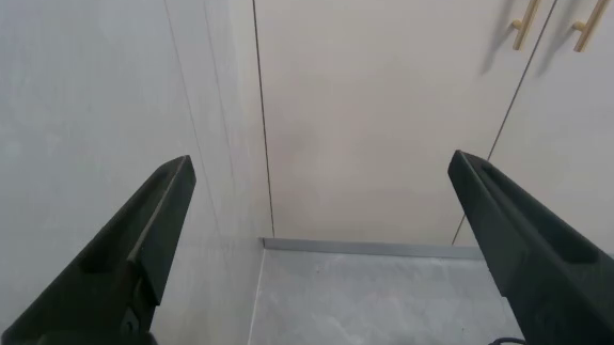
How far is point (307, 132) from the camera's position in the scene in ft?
2.161

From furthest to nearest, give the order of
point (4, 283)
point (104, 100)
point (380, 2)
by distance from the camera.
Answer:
point (380, 2)
point (104, 100)
point (4, 283)

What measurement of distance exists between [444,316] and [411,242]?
0.179 metres

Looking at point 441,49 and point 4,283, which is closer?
point 4,283

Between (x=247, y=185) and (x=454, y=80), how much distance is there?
1.375ft

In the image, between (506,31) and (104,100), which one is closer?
(104,100)

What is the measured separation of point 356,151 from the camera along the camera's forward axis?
68.3 cm

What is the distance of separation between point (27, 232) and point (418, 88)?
564 millimetres

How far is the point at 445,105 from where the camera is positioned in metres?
0.616

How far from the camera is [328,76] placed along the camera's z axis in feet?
1.924

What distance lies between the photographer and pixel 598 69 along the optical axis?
0.568 metres

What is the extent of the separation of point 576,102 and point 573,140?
0.282 feet

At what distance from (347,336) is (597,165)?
0.610m

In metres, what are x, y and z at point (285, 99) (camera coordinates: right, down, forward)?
(-0.039, -0.128, 0.616)

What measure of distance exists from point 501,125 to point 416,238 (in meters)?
0.332

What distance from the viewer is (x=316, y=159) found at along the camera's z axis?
2.293ft

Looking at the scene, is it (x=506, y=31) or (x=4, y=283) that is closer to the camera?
(x=4, y=283)

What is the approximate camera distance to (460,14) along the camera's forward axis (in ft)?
1.706

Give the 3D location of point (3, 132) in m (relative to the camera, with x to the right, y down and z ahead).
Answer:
(-0.147, -0.019, 0.163)

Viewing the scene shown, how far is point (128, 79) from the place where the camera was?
10.56 inches

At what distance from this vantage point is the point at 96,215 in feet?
0.763

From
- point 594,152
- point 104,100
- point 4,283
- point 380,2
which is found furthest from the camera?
point 594,152

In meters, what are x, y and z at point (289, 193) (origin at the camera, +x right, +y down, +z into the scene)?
(-0.039, 0.047, 0.760)
